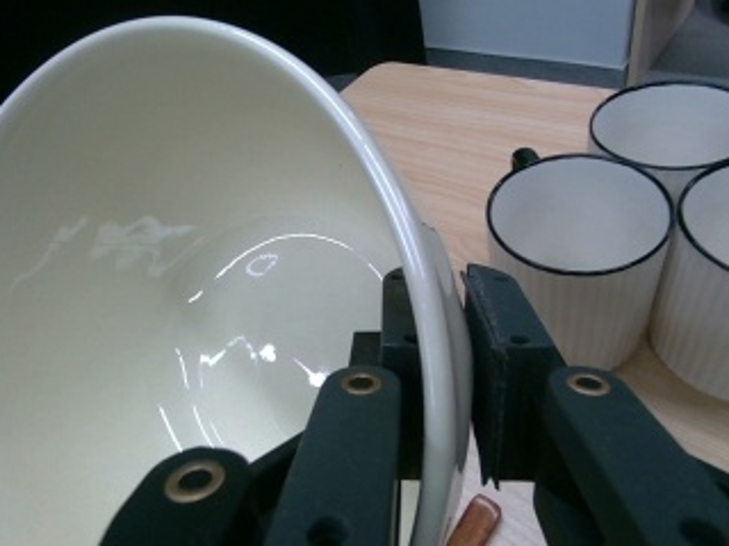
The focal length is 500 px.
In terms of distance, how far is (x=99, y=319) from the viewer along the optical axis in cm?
16.9

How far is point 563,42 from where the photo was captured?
1466mm

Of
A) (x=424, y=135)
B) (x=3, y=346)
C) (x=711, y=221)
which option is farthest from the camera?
(x=424, y=135)

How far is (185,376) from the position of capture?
0.173 meters

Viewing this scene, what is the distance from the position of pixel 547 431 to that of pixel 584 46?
166.7 centimetres

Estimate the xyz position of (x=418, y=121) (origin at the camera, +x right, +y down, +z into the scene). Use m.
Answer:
(0.056, -0.154, 0.501)

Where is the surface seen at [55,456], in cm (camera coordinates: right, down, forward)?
(-8.9, 5.3, 15.0)

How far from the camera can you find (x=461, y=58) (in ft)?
5.606

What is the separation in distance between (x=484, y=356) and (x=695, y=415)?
230 mm

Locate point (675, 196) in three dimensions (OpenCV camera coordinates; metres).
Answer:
(0.156, -0.038, 0.235)

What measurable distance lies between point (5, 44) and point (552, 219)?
1.162 metres

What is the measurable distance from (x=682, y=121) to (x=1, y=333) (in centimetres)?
33.9

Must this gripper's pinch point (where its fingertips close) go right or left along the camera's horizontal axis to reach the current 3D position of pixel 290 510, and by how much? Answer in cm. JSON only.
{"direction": "left", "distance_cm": 2.5}

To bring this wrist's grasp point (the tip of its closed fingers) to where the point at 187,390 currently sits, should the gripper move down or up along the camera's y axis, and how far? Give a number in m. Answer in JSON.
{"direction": "down", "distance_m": 0.032}

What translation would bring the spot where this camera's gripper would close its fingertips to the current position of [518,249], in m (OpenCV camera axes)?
(0.069, -0.022, 0.159)

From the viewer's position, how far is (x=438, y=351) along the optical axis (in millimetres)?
72

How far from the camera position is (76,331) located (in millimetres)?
166

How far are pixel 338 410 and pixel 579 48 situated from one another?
1.687m

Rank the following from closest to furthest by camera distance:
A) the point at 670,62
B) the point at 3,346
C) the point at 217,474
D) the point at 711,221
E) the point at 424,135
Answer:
the point at 217,474, the point at 3,346, the point at 711,221, the point at 424,135, the point at 670,62

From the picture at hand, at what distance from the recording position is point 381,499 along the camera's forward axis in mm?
51

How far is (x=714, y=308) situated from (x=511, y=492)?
0.425 ft

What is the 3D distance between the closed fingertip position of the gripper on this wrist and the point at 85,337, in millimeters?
123

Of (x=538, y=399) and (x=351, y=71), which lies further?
(x=351, y=71)

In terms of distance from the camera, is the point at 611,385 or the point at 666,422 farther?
the point at 666,422

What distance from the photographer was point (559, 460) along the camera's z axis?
0.219 ft

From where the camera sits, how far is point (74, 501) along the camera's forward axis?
143 mm

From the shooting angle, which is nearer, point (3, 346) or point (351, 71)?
point (3, 346)
